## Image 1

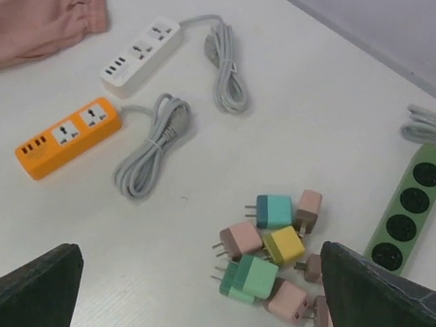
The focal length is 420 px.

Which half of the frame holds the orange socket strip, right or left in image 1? left
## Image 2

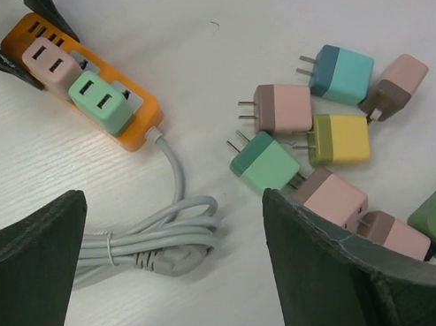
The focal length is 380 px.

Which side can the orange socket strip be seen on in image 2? left
